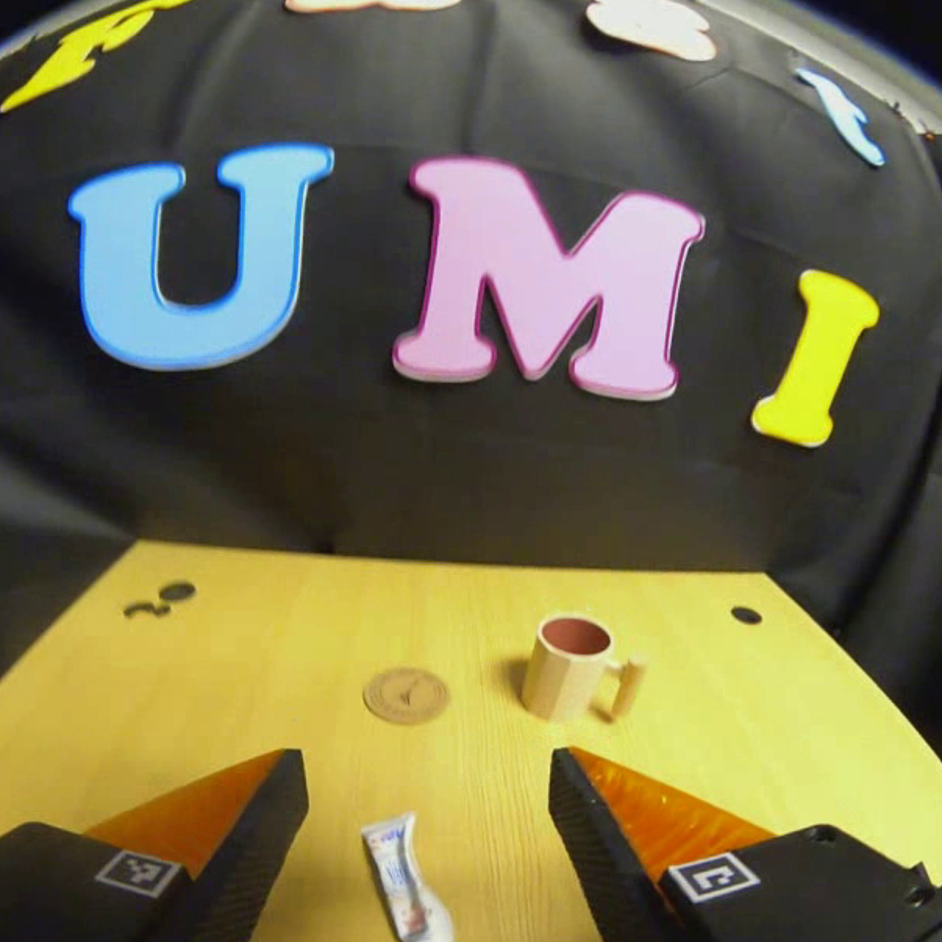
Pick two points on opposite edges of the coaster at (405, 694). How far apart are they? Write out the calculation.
Real size ≈ 9.0 cm
Opposite edges: (363, 696), (449, 696)
Size in the image = 449 − 363 = 86 px
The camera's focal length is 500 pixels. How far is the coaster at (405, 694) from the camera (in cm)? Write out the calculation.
Depth = focal length × real size ÷ size in the image = 500 × 9.0 ÷ 86 = 52.3 cm
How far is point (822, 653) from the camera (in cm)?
57.6
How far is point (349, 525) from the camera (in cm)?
69.5
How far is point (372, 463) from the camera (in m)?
0.623
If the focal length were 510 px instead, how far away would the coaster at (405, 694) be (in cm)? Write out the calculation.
Depth = focal length × real size ÷ size in the image = 510 × 9.0 ÷ 86 = 53.4 cm
